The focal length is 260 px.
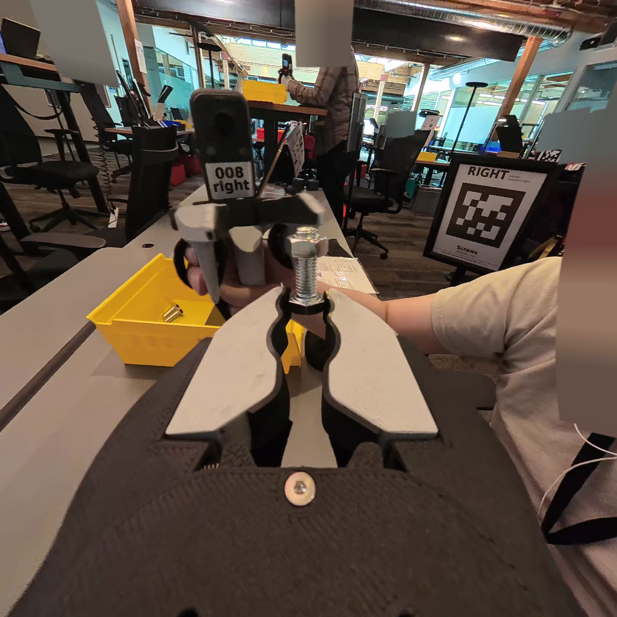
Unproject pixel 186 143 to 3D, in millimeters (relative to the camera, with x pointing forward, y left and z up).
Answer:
(4888, 2303, 3110)

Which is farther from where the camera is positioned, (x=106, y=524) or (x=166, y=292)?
(x=166, y=292)

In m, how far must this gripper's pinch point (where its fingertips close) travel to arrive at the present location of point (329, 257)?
0.702

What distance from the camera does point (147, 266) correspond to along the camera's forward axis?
0.468m

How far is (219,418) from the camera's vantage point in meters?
0.067

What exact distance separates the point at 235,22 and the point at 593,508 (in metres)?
7.096

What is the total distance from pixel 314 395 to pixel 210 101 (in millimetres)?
366

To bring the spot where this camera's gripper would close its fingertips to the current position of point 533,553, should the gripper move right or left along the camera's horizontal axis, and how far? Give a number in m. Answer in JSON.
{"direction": "right", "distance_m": 0.040}

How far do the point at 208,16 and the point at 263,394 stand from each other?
704.9 cm

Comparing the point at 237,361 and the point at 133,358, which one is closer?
the point at 237,361

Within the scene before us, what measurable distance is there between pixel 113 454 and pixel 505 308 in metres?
0.396

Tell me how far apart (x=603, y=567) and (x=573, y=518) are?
1.46 inches

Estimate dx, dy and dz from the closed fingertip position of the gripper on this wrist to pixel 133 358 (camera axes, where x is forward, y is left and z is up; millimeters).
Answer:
(260, 273, -87)

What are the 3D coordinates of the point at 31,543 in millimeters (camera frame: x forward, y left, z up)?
(240, 256, -218)

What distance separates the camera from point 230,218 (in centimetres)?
17.6

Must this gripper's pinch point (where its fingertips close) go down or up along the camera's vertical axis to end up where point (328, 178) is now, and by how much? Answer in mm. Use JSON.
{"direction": "up", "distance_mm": 1063}

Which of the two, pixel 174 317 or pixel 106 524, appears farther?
pixel 174 317

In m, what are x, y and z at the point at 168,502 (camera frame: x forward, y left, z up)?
(0.048, 0.026, -0.036)

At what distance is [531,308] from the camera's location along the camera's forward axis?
308mm

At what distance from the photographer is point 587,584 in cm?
26.0

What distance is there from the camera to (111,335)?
14.50 inches

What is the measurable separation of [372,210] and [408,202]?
2.595m

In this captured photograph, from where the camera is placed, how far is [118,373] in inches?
15.77

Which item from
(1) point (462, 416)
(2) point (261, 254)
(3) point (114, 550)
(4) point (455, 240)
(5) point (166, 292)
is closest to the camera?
(3) point (114, 550)

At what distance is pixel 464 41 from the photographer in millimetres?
4873

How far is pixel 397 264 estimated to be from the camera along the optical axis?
252.3cm

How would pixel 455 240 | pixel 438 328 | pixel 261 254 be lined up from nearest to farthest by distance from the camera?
pixel 261 254
pixel 438 328
pixel 455 240
